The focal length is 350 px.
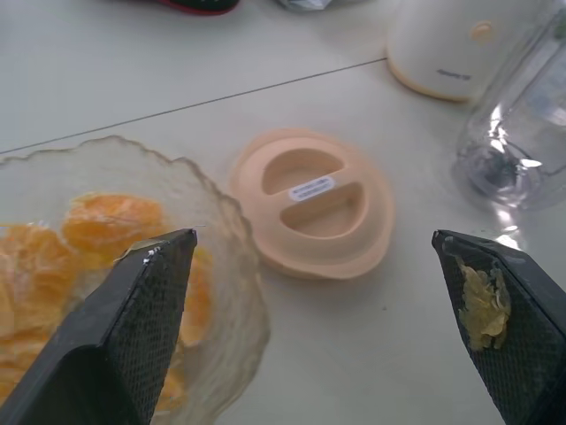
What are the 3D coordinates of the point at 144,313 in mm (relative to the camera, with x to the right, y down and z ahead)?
(-27, 19, 67)

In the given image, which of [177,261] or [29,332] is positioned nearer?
[177,261]

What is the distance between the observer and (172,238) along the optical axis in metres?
0.088

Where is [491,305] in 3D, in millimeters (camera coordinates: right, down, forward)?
(45, 20, 74)

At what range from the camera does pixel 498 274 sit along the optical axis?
0.237 ft

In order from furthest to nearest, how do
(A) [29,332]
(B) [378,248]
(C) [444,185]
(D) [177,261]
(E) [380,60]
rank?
(E) [380,60]
(C) [444,185]
(B) [378,248]
(A) [29,332]
(D) [177,261]

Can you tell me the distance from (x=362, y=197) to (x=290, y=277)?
0.083 metres

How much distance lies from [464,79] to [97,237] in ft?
1.234

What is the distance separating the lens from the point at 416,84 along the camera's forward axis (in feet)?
1.267

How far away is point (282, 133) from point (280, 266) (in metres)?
0.120

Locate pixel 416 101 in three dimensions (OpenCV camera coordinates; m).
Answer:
(0.152, -0.127, 0.394)

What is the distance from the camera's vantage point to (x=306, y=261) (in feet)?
0.774

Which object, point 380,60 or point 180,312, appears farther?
point 380,60

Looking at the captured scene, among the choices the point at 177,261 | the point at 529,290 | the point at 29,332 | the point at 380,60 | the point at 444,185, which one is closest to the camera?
the point at 529,290

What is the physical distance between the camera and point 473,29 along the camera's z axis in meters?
0.331

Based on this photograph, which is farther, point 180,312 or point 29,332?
point 29,332

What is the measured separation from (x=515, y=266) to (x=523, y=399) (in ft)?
0.082

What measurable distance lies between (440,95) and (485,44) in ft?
0.204

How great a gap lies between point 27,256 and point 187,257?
163 millimetres

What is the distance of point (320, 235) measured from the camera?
0.848 feet

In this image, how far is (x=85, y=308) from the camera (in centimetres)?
6.1

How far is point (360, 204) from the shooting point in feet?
0.878

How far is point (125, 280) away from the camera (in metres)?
0.067
